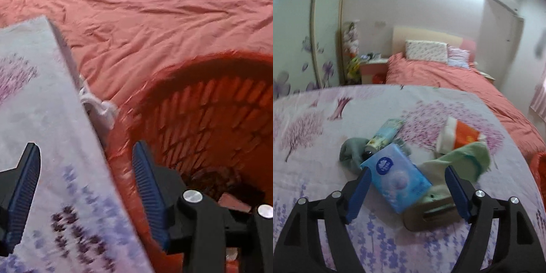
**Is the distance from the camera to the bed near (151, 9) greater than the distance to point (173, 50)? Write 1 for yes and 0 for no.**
1

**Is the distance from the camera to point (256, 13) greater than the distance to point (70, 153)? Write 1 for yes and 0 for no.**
1

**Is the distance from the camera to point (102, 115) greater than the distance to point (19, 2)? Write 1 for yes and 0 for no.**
0

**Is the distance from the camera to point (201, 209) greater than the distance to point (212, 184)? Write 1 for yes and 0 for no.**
0

